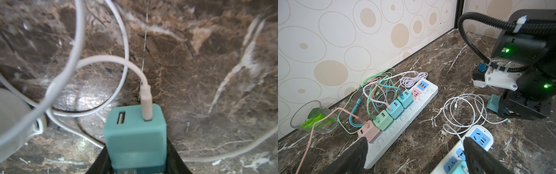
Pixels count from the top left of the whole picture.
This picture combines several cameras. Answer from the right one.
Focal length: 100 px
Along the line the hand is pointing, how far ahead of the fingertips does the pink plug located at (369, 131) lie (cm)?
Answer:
10.7
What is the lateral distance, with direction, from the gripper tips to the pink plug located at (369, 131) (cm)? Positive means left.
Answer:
11.5
